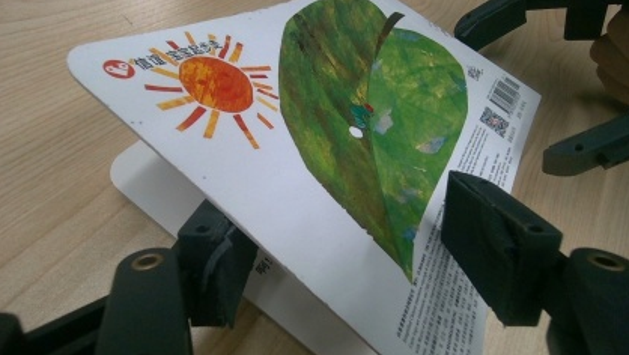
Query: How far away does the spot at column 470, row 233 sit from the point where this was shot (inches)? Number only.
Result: 3.2
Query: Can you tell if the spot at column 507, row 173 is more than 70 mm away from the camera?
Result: yes
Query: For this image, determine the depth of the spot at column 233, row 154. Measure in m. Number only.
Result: 0.080
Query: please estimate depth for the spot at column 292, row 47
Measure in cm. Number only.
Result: 11.7
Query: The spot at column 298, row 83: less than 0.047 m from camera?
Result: no
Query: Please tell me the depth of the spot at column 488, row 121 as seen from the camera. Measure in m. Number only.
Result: 0.154
